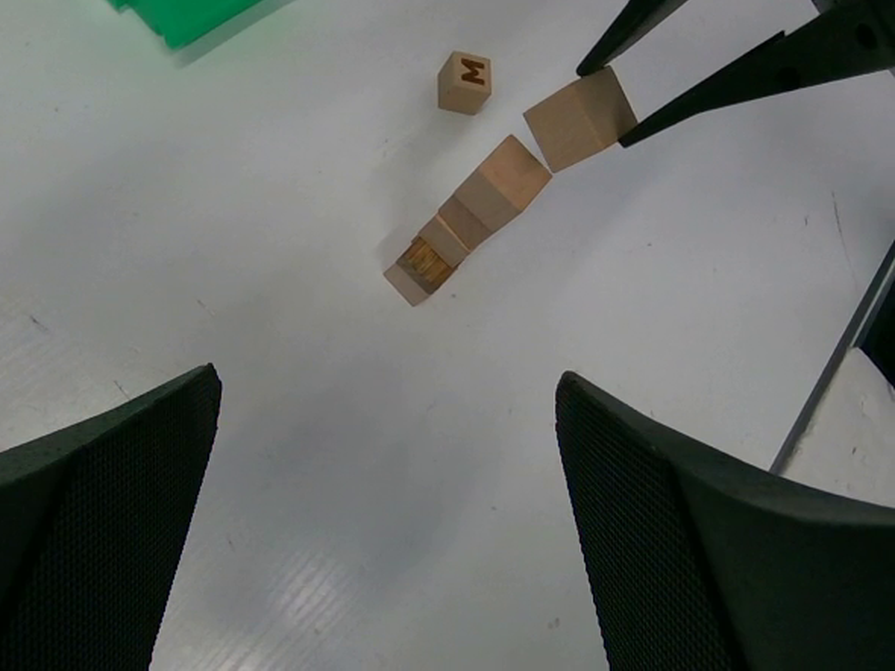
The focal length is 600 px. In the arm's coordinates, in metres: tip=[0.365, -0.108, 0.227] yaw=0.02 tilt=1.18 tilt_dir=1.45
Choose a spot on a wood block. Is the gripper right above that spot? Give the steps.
Wood block: at (586, 116)
Where the gripper would land: (282, 433)
Offset right in the image: about 0.091 m
Offset up in the image: about 0.116 m
Image right, in the arm's axes = (cos(yaw), sin(yaw)) = (cos(0.02), sin(0.02)) = (1.000, 0.020)
Image up, in the arm's axes = (-sin(yaw), cos(yaw)) = (-0.020, 1.000)
Move = offset right * image right + offset up * image up = 0.091 * (1.000, 0.020) + 0.116 * (-0.020, 1.000) = (0.089, 0.118) m
Target = tip + move = (0.365, -0.108) + (0.089, 0.118) = (0.454, 0.010) m
Distance to move = sqrt(0.089^2 + 0.118^2) = 0.148 m
Lined up (within 0.02 m)? 0.148 >= 0.02, so no
